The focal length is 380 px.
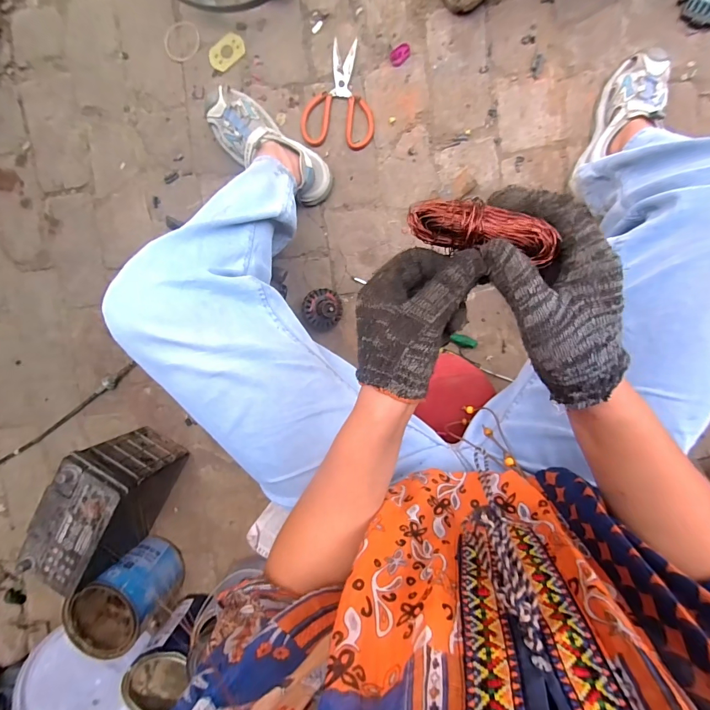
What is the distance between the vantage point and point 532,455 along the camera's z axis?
427mm

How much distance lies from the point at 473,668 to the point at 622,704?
0.068 metres

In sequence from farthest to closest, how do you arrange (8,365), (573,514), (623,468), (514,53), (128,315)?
(8,365) → (514,53) → (128,315) → (573,514) → (623,468)

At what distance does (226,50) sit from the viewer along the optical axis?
716 millimetres

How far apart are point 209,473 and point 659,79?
111.4 cm

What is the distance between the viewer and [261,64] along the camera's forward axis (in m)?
0.719

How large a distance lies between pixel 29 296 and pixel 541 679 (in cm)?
106.7

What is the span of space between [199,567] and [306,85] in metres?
1.027

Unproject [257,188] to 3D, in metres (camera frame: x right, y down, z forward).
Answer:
(-0.146, -0.250, 0.569)

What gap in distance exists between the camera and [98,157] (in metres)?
0.768

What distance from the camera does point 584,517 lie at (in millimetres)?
297

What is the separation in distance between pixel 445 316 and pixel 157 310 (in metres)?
0.280

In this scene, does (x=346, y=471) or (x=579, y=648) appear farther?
(x=346, y=471)

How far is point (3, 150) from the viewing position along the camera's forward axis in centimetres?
77.4

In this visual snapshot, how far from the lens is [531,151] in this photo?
2.318 feet

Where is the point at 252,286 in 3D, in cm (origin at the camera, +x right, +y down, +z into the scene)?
(-11.6, -7.8, 43.1)

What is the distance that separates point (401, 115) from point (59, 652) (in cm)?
132.3

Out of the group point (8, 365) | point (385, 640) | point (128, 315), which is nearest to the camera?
point (385, 640)

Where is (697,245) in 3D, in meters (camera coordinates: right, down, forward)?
(0.286, -0.092, 0.316)

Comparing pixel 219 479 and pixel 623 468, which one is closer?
pixel 623 468

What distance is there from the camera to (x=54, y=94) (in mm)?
746

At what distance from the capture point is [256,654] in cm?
23.7

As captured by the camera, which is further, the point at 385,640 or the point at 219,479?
the point at 219,479
